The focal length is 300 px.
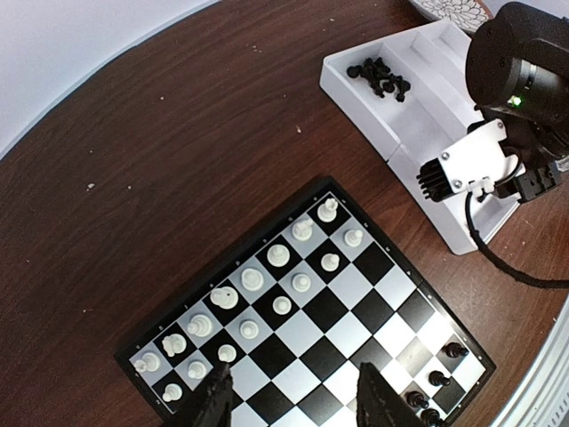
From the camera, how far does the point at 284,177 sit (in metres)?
0.309

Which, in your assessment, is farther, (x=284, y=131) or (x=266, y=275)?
(x=284, y=131)

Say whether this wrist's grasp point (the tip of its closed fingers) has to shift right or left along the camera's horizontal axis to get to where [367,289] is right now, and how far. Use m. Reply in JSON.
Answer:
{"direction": "right", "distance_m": 0.068}

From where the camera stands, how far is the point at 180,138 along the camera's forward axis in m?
0.315

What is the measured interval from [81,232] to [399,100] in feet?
1.345

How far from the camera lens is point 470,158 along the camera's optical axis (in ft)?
0.696

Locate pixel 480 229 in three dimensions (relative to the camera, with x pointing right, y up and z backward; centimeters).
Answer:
(21.7, -0.9, -30.0)

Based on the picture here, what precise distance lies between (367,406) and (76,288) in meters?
0.317

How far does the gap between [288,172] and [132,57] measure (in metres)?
0.300

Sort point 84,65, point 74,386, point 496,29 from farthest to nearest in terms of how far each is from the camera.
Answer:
point 84,65, point 74,386, point 496,29

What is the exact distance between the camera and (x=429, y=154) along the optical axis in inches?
12.80

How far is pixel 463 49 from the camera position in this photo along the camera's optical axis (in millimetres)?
367

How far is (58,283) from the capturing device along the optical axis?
26.0 cm

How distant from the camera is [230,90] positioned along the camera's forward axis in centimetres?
33.7

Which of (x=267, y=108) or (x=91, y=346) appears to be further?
(x=267, y=108)

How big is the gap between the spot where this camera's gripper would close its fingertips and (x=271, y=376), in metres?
0.169

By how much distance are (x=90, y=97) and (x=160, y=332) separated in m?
0.329

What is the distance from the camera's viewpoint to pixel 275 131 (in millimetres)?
324

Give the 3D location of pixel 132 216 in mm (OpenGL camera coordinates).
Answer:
(-170, 6, -287)

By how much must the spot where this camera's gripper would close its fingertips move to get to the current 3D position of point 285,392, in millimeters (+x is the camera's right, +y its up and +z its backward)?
(-7, -98, -143)

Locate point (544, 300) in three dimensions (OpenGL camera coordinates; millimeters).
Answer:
(331, -102, -288)

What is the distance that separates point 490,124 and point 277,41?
0.298m

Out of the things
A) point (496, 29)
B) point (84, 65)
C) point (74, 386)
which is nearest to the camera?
point (496, 29)

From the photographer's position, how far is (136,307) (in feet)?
0.862

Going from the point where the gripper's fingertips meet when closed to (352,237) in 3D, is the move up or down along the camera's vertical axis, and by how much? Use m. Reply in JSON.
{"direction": "up", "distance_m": 0.039}

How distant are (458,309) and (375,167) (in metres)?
0.181
